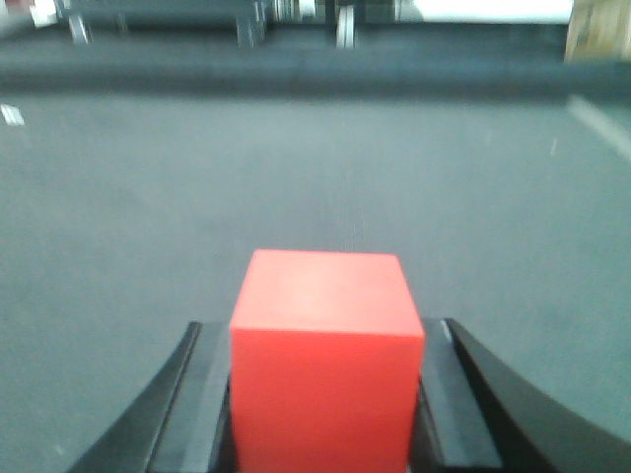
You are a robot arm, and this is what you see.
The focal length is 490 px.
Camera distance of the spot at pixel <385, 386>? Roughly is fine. ~3 inches
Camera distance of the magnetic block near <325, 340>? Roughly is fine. ~3 inches
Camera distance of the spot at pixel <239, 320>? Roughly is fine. ~3 inches
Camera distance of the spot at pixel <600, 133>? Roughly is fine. ~30 inches
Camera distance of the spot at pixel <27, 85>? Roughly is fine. ~37 inches
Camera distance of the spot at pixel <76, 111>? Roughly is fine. ~34 inches
